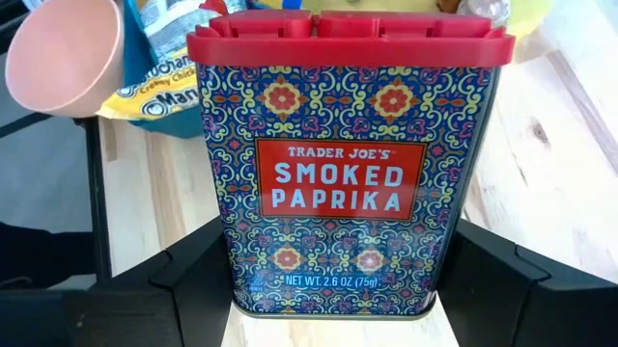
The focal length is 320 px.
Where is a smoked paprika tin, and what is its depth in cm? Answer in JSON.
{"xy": [346, 94], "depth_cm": 6.0}
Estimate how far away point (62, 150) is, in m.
1.522
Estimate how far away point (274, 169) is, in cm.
7.0
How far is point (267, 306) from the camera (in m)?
0.089
